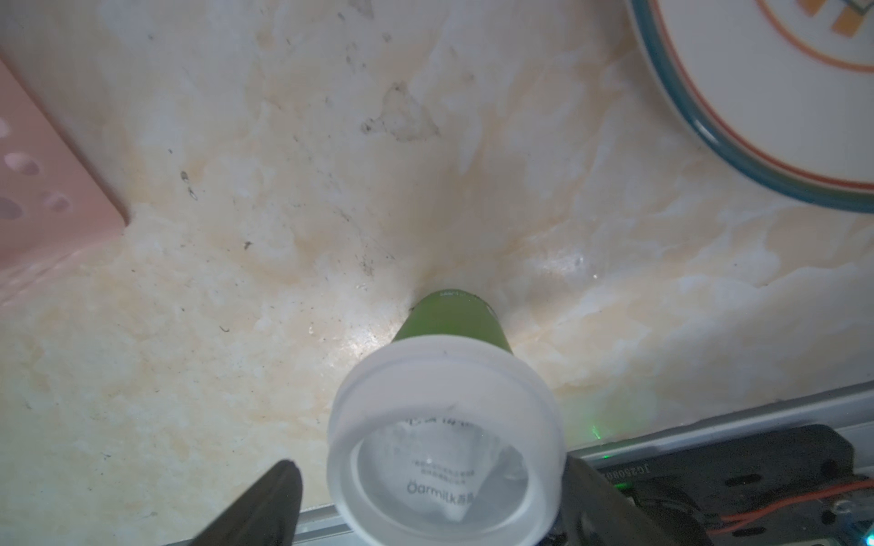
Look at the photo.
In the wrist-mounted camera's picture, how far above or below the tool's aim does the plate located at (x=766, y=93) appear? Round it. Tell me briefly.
Approximately 0.10 meters up.
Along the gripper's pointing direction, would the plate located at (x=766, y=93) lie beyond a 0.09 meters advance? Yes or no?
no
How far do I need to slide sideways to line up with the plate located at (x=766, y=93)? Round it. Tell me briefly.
Looks like 0.10 meters right.
